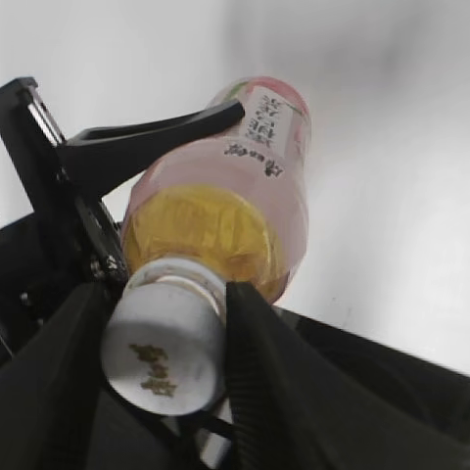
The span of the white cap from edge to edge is 0.026 m.
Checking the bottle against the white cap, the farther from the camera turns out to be the bottle.
